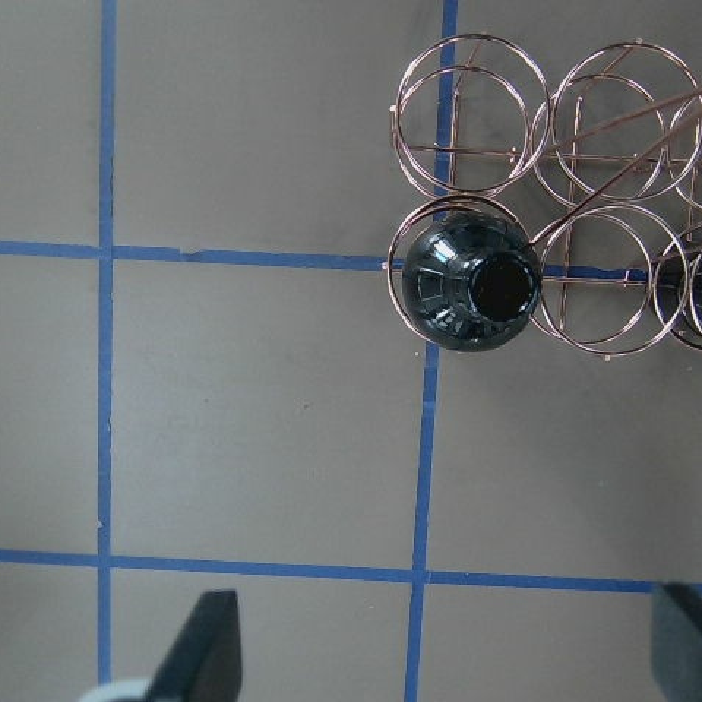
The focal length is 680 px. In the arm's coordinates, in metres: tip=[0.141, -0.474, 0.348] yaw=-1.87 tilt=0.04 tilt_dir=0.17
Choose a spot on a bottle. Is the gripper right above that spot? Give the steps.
Bottle: pixel (470, 278)
Spot straight below the gripper: (416, 400)
Offset right in the picture ≈ 0.016 m
Offset up in the picture ≈ 0.079 m
Picture right, in the arm's axes = (cos(yaw), sin(yaw)) = (cos(-1.87), sin(-1.87)) = (-0.295, -0.956)
Picture up, in the arm's axes = (-sin(yaw), cos(yaw)) = (0.956, -0.295)
Move = offset right × picture right + offset up × picture up = 0.016 × (-0.295, -0.956) + 0.079 × (0.956, -0.295) = (0.071, -0.039) m
Target = tip + move = (0.141, -0.474) + (0.071, -0.039) = (0.212, -0.513) m
Distance to move = √(0.071² + (-0.039)²) = 0.081 m
Lined up (within 0.02 m)? 0.081 ≥ 0.02, so no
